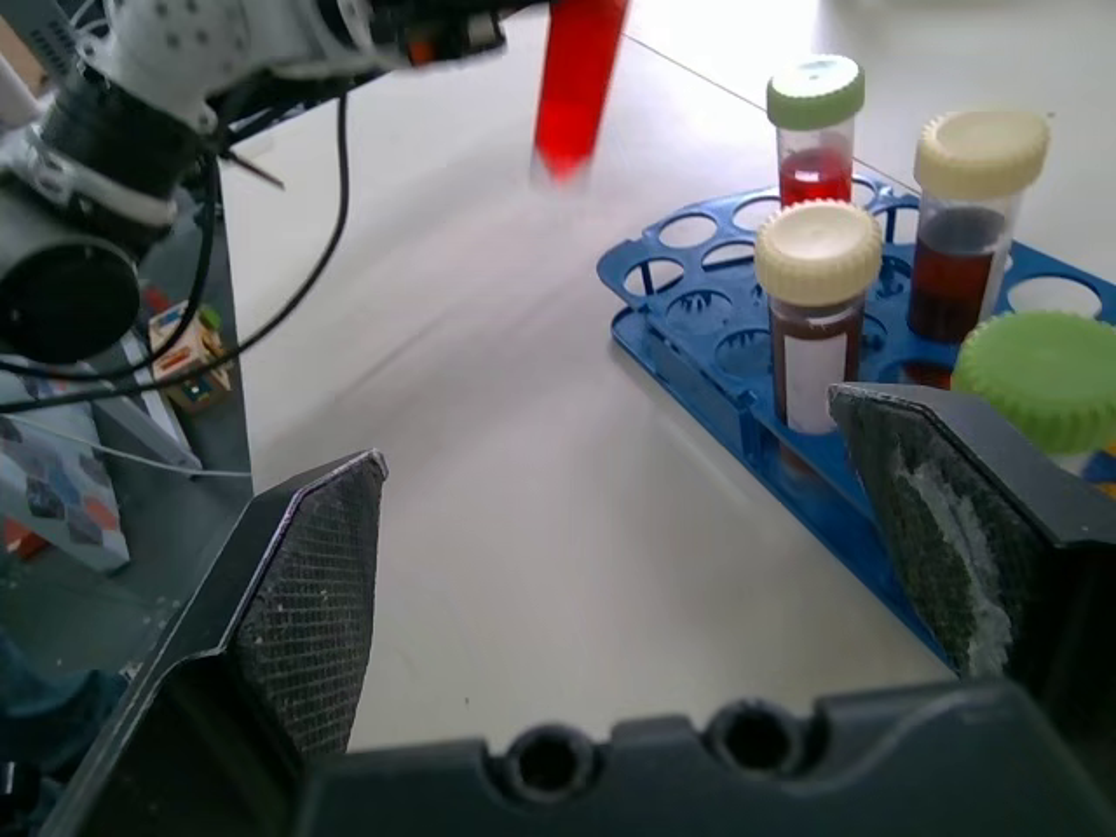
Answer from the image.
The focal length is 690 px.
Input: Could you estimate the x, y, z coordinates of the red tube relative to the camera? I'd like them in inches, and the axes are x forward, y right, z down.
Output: 6.8, 0.3, -3.7
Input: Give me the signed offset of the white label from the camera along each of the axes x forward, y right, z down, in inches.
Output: 8.4, 3.2, -0.7
